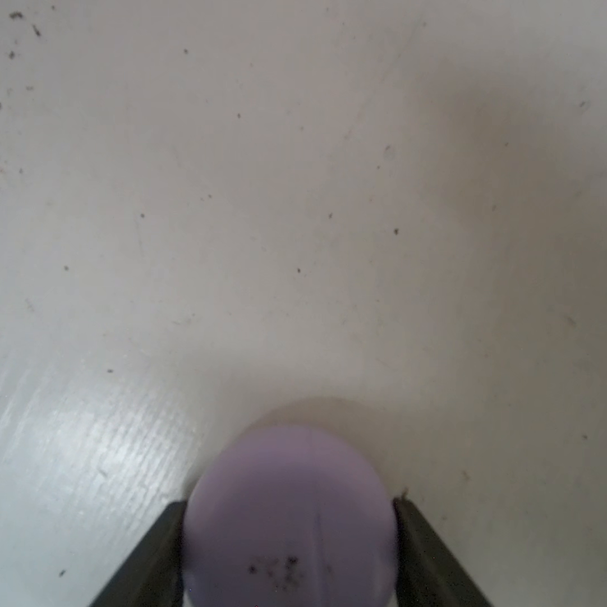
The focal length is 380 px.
The round lilac case at pixel column 288, row 541 lies roughly 0.02 m from the fingertips.
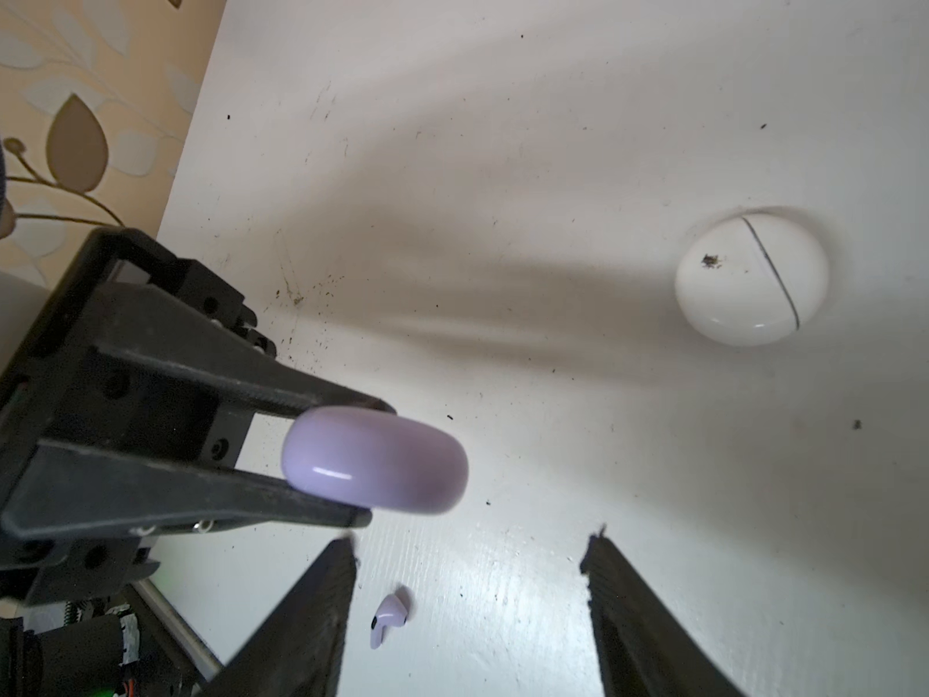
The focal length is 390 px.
The white charging case at pixel column 750, row 280 lies roughly 0.14 m from the fingertips.
